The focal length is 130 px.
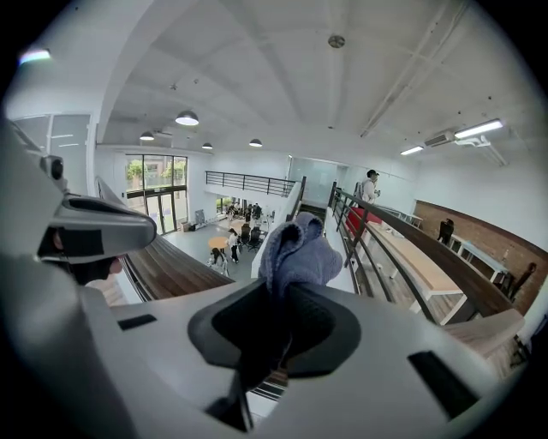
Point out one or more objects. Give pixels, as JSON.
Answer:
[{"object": "cloth", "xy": [298, 248]}]

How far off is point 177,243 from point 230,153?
5.755 m

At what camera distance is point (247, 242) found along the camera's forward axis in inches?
258.72

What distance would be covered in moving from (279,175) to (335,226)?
4.169m

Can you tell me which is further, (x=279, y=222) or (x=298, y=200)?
(x=298, y=200)

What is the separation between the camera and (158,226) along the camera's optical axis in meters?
5.680

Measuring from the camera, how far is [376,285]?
143.1 centimetres

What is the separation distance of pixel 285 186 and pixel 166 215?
6.827 m

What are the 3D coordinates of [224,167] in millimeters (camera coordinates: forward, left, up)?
(7262, 3064, 2853)

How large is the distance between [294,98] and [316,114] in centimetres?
117.5

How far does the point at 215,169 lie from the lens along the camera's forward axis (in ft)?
24.624

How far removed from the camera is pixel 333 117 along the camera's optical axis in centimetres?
378.2

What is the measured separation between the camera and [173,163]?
5.756 meters

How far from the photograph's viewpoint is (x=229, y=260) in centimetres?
540.4

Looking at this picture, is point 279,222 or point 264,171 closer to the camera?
point 279,222

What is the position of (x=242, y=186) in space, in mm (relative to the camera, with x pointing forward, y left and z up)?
(6987, 1825, 1582)

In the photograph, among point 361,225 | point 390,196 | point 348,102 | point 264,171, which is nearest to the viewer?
point 361,225

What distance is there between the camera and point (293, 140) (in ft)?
17.733
